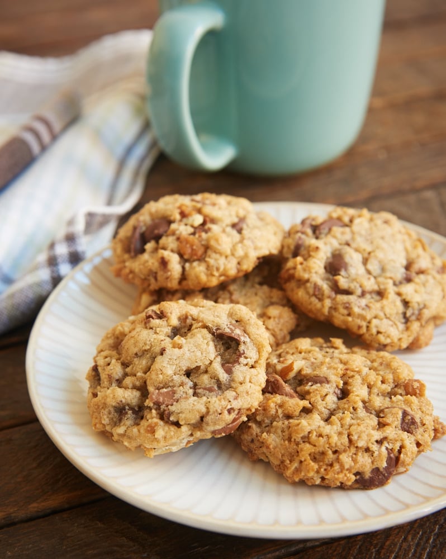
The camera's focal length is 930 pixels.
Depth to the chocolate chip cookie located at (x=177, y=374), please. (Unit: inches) 12.9 inches.
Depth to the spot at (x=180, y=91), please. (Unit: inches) 17.3 inches.
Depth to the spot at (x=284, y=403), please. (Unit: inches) 13.1 inches.
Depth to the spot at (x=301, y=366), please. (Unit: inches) 13.6 inches.
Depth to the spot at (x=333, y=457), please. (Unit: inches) 12.5 inches.
